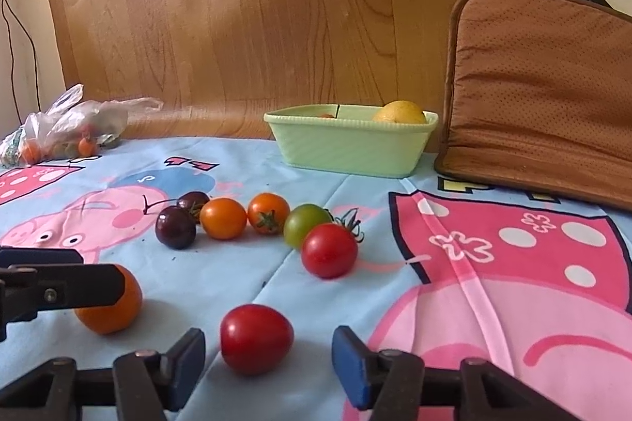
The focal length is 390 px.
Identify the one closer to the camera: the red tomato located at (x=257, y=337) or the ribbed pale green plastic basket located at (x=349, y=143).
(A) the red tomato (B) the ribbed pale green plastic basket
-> A
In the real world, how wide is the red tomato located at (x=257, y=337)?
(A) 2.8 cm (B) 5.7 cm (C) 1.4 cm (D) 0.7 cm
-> A
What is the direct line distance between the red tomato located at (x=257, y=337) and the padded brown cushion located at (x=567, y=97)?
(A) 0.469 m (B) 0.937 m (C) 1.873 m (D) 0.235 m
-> A
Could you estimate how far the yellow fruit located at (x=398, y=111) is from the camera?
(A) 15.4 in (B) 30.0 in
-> A
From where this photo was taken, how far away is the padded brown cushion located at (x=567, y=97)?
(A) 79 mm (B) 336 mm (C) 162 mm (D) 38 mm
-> B
